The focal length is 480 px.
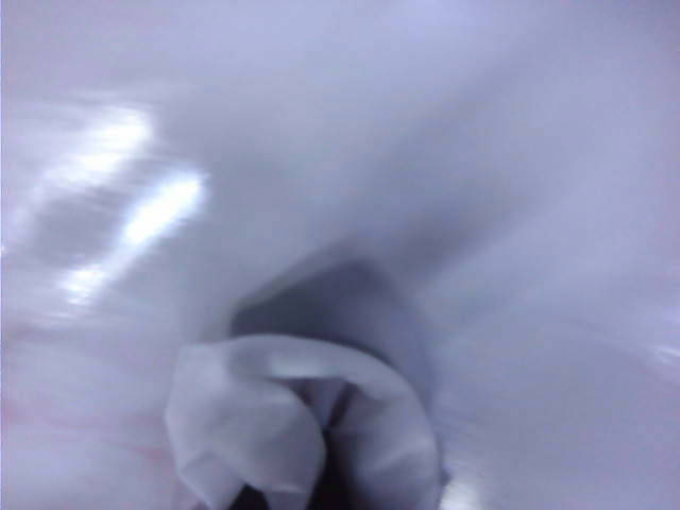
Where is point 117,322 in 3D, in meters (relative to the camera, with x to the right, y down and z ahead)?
(-0.053, 0.016, 0.113)

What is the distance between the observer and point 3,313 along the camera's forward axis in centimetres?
11.9

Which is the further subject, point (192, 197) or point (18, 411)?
point (18, 411)

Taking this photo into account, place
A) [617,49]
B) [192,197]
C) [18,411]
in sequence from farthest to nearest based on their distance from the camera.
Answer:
[18,411]
[192,197]
[617,49]

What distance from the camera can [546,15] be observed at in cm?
7.8

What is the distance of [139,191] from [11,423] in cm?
7.7

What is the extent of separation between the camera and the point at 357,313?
0.334 ft

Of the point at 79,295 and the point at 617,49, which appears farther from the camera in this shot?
the point at 79,295

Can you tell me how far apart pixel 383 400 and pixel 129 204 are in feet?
0.221

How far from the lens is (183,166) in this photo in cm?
9.7

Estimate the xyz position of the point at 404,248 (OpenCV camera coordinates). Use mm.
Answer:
(12, -1, 97)

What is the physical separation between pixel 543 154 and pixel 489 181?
10 millimetres

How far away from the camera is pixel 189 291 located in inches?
4.21

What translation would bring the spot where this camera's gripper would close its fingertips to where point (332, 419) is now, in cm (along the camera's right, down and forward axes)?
(0.6, -0.2, 0.8)

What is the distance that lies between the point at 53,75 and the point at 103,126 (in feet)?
0.040

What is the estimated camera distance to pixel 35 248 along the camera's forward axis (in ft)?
0.364

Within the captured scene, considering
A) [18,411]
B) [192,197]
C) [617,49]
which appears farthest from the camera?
[18,411]

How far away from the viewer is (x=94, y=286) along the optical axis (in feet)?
0.361

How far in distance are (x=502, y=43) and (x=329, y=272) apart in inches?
2.06

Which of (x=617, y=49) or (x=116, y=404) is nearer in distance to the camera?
(x=617, y=49)

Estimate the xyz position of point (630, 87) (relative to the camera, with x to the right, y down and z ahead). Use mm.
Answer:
(47, -27, 79)

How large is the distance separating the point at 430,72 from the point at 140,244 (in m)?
0.069

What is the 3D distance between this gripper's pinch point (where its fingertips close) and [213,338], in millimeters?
31

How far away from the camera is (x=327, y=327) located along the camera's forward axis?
10.5 cm

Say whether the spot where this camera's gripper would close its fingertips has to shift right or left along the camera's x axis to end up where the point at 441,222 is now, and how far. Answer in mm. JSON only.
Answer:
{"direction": "right", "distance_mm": 27}

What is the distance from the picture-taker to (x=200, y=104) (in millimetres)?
92
